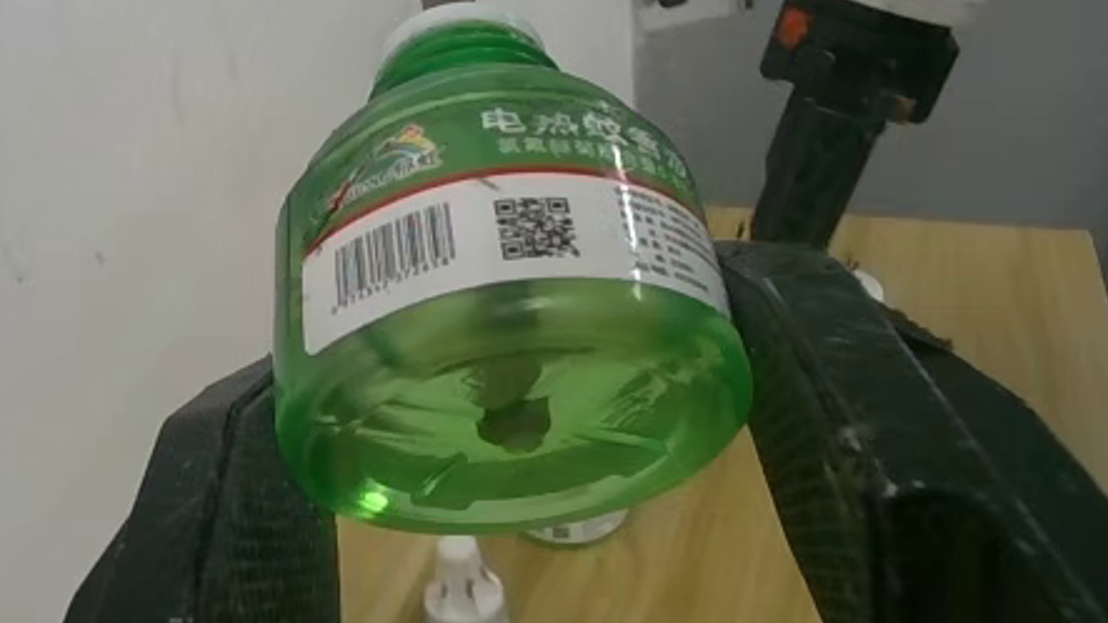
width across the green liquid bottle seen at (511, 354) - 1.5 in
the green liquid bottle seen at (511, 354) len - 2.3 in
